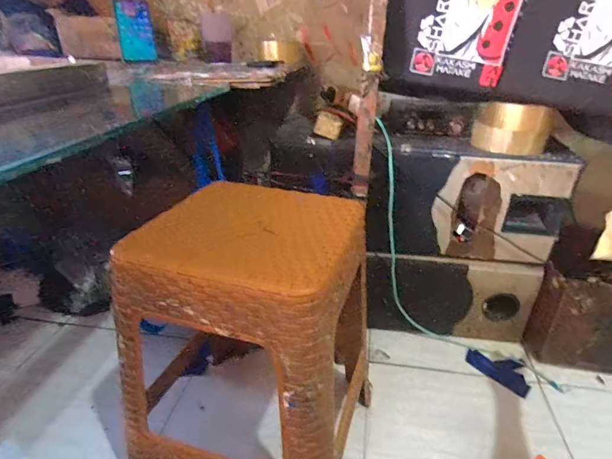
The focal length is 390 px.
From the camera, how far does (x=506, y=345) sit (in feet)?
3.209

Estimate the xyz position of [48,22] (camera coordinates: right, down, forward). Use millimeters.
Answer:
(-659, -530, 1046)

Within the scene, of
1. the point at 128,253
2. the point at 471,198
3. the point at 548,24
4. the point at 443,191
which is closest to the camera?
the point at 128,253

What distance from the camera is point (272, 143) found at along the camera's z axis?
2.823 ft

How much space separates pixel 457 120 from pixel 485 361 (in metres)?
0.600

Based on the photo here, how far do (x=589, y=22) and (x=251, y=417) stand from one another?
1.035 metres

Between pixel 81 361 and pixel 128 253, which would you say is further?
pixel 81 361

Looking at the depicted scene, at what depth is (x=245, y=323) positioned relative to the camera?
1.475ft

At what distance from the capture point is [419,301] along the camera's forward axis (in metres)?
0.980

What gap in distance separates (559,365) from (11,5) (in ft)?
5.490

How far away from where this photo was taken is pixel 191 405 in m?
0.821

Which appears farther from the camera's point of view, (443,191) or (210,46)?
(210,46)

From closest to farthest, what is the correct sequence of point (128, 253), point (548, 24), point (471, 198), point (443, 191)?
point (128, 253)
point (548, 24)
point (443, 191)
point (471, 198)

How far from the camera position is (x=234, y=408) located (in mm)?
881

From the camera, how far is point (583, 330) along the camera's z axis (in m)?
0.933

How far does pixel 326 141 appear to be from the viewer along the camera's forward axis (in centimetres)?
86.4

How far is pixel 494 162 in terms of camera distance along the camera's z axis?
32.06 inches

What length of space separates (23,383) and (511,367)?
3.852 feet

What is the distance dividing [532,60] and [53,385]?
1.250 meters

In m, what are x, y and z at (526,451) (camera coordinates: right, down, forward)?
(0.432, 0.436, 0.749)

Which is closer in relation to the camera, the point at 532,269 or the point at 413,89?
the point at 413,89

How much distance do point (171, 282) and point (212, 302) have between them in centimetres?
5.4

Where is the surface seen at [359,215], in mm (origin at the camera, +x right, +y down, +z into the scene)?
(82, -21, 600)
